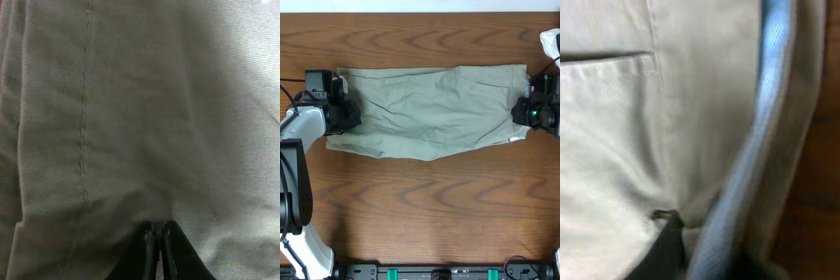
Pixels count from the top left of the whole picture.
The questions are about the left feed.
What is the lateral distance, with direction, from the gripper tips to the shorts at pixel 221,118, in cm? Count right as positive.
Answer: 2.6
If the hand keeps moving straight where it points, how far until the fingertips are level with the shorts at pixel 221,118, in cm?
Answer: 2.7
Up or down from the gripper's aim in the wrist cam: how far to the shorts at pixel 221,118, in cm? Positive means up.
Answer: 3.5
